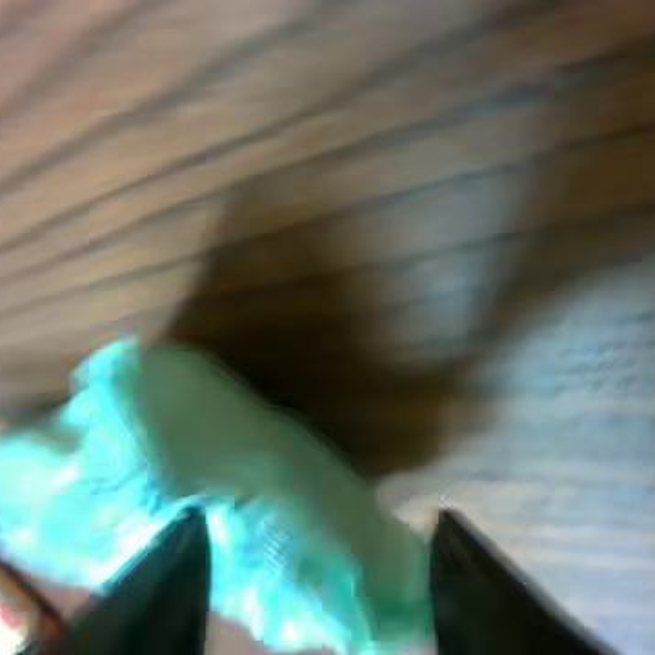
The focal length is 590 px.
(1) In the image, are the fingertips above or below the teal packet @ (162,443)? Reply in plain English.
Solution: In the image, the fingertips are below the teal packet @ (162,443).
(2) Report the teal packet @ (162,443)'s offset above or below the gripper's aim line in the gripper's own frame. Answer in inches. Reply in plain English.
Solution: The vertical component of the teal packet @ (162,443)'s offset from the gripper axis, in the wrist image, is 0.4 inches up.
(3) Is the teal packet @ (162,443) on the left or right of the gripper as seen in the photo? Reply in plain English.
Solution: In the photo, the teal packet @ (162,443) is found to the left of the gripper.
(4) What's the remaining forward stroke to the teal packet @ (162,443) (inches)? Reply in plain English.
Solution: Ignoring sideways offset, the teal packet @ (162,443) is ahead of the fingertips along the approach axis by 0.5 inches.
